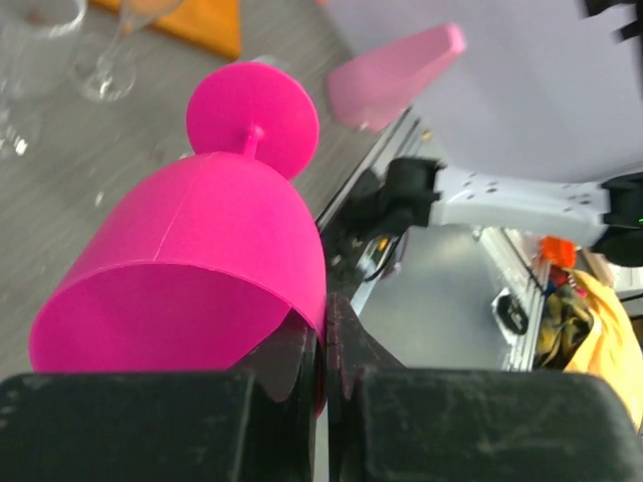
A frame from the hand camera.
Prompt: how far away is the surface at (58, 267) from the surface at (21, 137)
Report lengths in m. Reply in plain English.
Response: The segment joining the surface at (21, 137) and the surface at (58, 267) has a length of 0.122 m.

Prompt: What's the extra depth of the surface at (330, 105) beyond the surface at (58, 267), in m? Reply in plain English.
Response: Depth-wise, the surface at (330, 105) exceeds the surface at (58, 267) by 0.298 m.

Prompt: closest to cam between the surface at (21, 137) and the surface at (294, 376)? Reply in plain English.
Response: Out of the surface at (21, 137) and the surface at (294, 376), closest to the camera is the surface at (294, 376).

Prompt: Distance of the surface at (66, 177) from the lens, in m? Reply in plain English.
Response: The photo places the surface at (66, 177) at a depth of 0.405 m.

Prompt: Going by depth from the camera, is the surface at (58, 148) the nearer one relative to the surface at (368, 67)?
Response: Yes.

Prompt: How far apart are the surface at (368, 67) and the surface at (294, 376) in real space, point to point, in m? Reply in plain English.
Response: The real-world distance between the surface at (368, 67) and the surface at (294, 376) is approximately 0.627 m.

